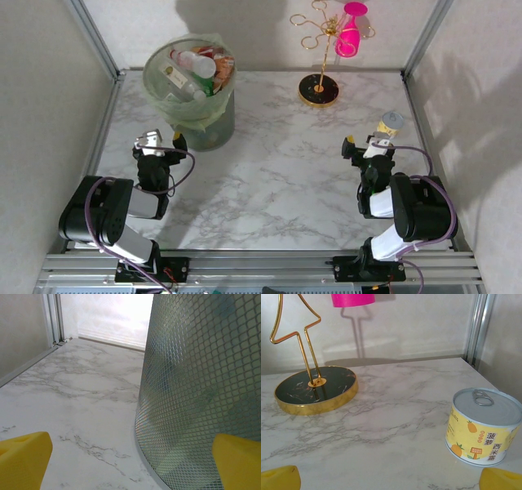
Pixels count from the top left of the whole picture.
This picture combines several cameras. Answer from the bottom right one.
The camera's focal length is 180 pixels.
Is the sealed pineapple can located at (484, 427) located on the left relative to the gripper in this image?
No.
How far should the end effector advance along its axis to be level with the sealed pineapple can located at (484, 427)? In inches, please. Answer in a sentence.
Along the tool axis, the sealed pineapple can located at (484, 427) sits beyond the tool tip by 3.4 in.
